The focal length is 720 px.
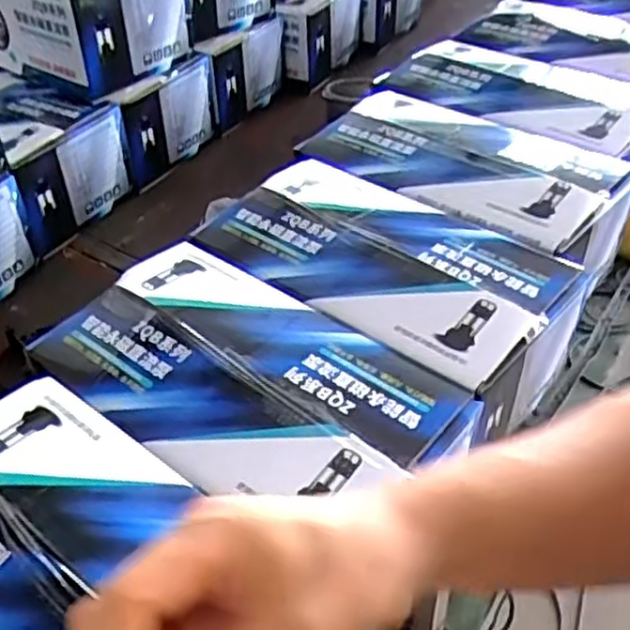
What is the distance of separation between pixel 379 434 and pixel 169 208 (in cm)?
72.3

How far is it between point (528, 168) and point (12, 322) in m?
0.742

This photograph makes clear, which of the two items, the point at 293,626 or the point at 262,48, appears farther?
the point at 262,48

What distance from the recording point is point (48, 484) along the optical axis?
0.587 m

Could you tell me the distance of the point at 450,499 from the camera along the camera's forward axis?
12.61 inches

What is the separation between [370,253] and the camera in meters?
0.803

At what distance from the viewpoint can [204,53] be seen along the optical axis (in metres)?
1.251

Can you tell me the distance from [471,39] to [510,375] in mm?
769

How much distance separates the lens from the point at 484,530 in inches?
12.96

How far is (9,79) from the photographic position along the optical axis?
118.5 cm

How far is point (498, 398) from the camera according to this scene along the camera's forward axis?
2.331 feet

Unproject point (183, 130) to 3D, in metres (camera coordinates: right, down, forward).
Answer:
(-0.232, -0.325, 1.253)

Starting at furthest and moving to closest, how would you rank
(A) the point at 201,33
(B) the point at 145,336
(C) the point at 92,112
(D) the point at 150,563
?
(A) the point at 201,33 → (C) the point at 92,112 → (B) the point at 145,336 → (D) the point at 150,563

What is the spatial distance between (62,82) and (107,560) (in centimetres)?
83.8

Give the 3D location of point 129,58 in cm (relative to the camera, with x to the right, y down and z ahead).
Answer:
(-29.0, -40.0, 110.3)

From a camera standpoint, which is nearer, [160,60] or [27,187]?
[27,187]

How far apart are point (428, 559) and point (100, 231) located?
3.133 ft

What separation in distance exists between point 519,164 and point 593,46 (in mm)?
465

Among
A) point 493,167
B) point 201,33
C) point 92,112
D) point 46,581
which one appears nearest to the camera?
point 46,581

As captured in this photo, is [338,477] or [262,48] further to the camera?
[262,48]

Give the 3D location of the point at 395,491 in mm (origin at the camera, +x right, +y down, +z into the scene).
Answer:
(35, 77, 314)

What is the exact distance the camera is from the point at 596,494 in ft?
1.126

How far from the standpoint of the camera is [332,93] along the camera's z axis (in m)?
1.311
